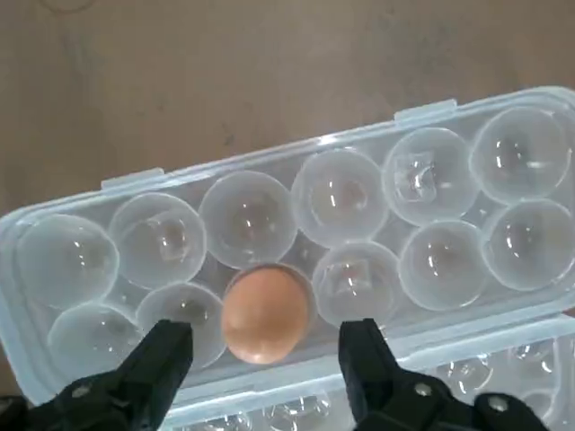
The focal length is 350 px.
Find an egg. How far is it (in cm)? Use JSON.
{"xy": [266, 304], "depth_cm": 16.7}
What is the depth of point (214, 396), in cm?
18.0
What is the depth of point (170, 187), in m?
0.17
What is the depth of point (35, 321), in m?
0.18
